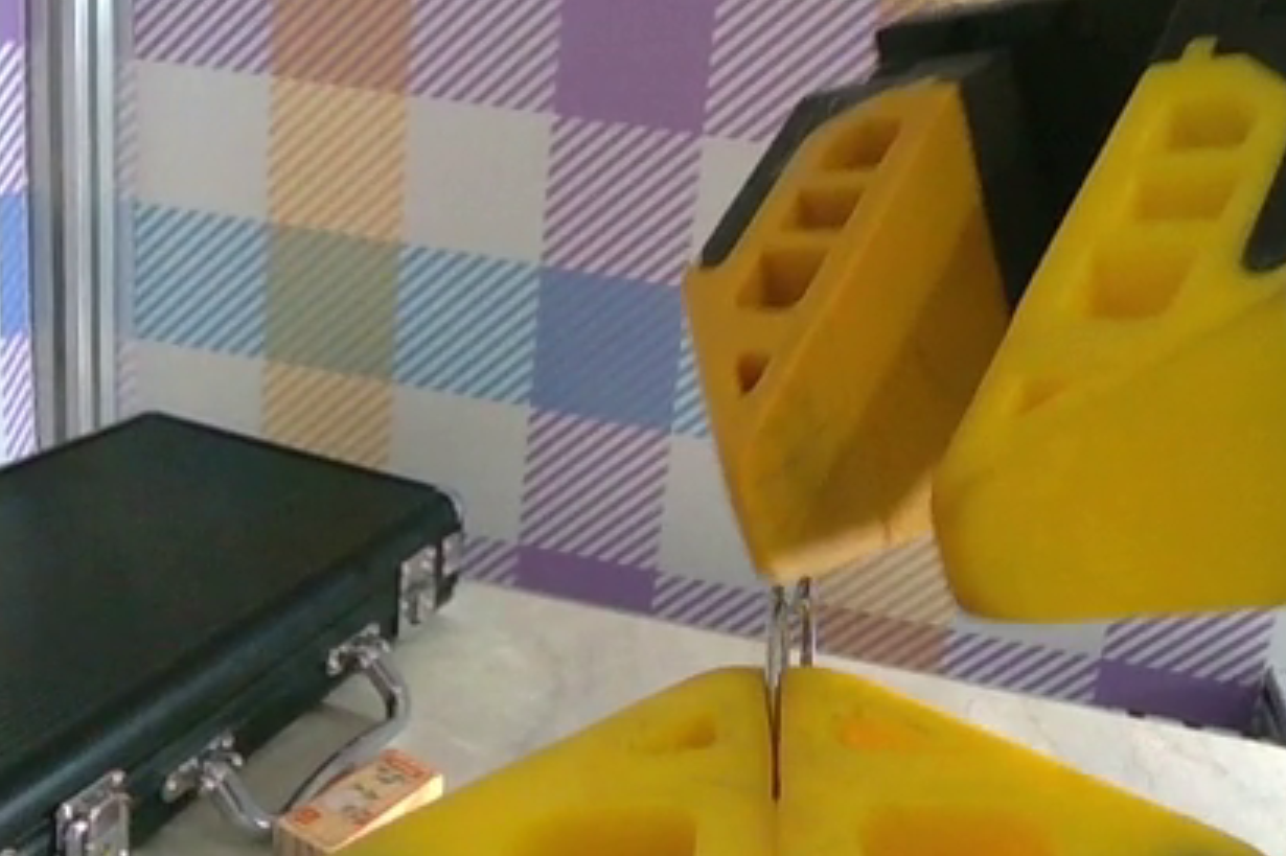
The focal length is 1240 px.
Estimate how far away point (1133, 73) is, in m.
0.160
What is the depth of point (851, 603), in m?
0.720
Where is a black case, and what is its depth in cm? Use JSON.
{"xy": [17, 656], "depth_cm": 44.2}
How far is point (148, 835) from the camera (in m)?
0.438
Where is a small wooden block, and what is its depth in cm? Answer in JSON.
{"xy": [393, 782], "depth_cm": 48.2}
